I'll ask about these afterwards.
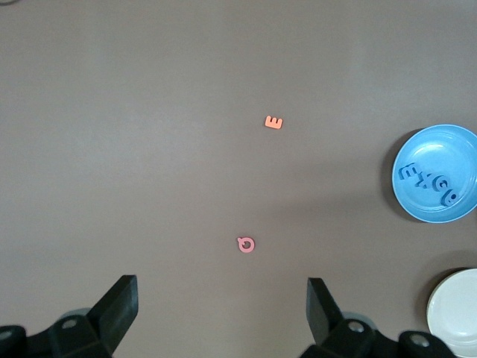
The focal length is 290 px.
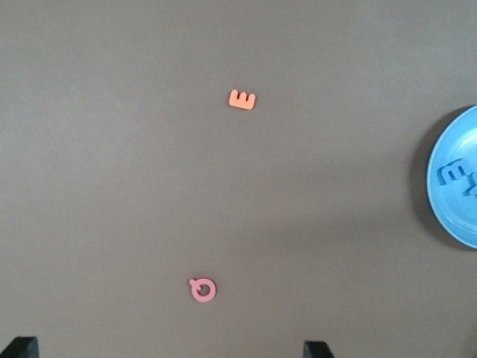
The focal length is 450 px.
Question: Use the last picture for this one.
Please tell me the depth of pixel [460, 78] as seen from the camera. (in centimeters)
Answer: 62.2cm or so.

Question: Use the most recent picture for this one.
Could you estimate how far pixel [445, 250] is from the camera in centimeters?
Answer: 63.7cm, roughly.

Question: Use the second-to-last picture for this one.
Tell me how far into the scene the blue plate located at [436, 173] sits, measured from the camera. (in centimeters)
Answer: 59.1cm from the camera.

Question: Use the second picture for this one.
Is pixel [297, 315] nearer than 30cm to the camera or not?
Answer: No

